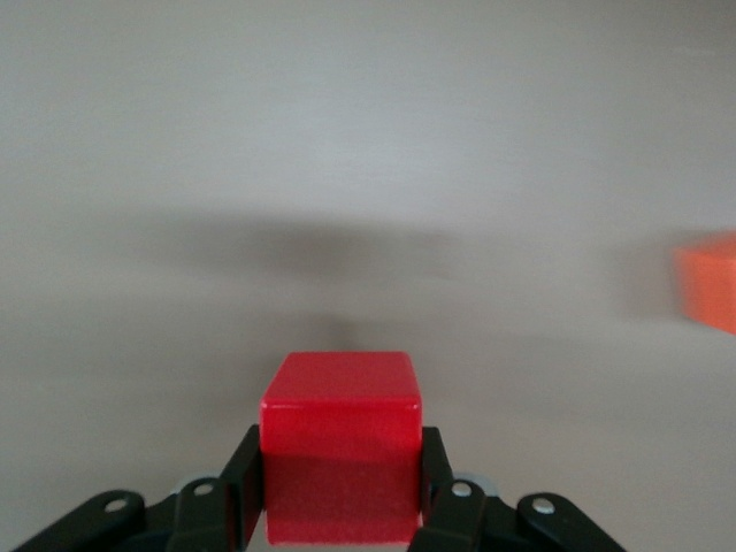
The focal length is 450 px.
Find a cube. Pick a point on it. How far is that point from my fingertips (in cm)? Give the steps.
Where the fingertips would meet: at (343, 449), depth ≈ 16.4 cm
Cube: at (706, 263), depth ≈ 26.0 cm
Ahead = object depth - fingertip depth = 26.0 - 16.4 = 9.6 cm
Right of the fingertips ≈ 20.7 cm
Down from the fingertips ≈ -7.2 cm
Straight-line distance = sqrt(ahead^2 + right^2 + down^2) = sqrt(9.6^2 + 20.7^2 + (-7.2)^2) = 23.9 cm
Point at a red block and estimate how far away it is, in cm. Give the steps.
Location: (340, 413)
Edges: (261, 447), (420, 447)
Size in pixels = 420 - 261 = 159 px
Actual size ≈ 4.9 cm
Distance = focal length * actual size / size in pixels = 450 * 4.9 / 159 = 13.9 cm
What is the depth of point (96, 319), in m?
0.272
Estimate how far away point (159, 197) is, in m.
0.260
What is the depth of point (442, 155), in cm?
26.7
